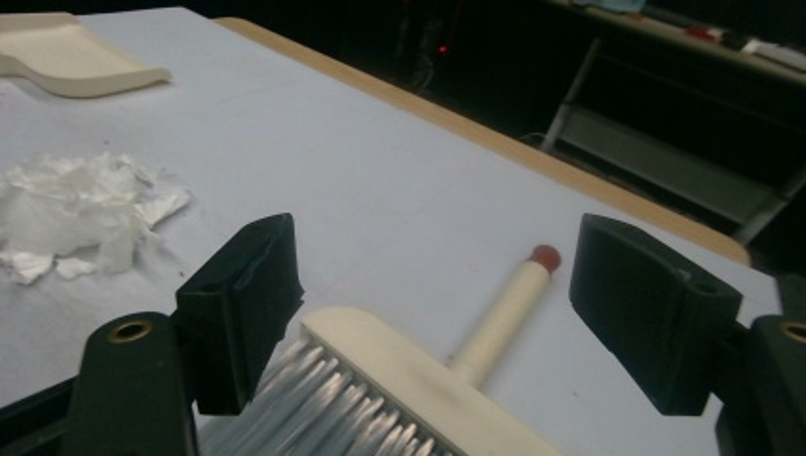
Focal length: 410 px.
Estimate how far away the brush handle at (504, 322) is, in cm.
25.6
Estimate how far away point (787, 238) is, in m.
1.337
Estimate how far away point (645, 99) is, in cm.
143.7
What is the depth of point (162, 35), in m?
0.514
